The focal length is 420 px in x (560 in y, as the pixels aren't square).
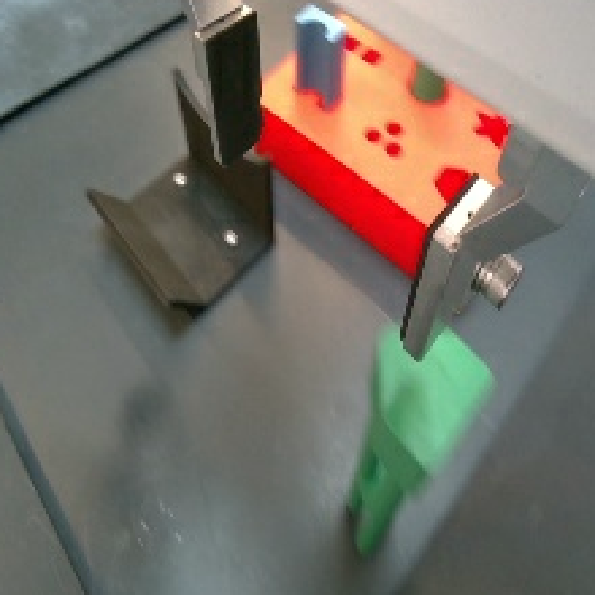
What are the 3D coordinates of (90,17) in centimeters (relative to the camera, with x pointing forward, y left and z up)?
(48.1, 23.5, 23.9)

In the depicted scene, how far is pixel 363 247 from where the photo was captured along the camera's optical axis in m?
0.372

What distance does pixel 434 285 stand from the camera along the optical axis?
0.115 m

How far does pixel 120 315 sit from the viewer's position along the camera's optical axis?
13.50 inches

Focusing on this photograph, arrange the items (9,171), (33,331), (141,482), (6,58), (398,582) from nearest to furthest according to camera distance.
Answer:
(398,582) < (141,482) < (33,331) < (9,171) < (6,58)

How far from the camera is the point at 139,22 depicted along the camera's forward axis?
0.505 m

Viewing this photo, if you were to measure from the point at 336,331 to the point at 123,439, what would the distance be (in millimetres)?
169

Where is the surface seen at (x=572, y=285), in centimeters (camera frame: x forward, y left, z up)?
(35.4, -23.3, 0.8)

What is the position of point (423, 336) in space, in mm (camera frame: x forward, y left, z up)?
(126, -38, -9)

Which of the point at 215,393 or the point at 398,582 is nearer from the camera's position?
the point at 398,582

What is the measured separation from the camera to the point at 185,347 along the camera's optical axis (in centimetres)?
33.0

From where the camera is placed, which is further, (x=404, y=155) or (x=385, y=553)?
(x=404, y=155)

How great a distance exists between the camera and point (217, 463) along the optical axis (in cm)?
29.0

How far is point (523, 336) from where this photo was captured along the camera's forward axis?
1.090 ft

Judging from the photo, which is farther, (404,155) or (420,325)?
(404,155)

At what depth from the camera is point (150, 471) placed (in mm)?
288

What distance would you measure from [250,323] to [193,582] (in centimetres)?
14.5

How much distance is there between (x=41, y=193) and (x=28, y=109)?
107 mm

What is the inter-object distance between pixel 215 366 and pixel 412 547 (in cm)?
16.8

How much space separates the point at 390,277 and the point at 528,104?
0.292 metres

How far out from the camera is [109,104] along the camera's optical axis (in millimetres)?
461

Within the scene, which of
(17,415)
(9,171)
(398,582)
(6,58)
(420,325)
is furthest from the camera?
(6,58)

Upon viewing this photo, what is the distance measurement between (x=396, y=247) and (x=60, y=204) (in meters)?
0.310
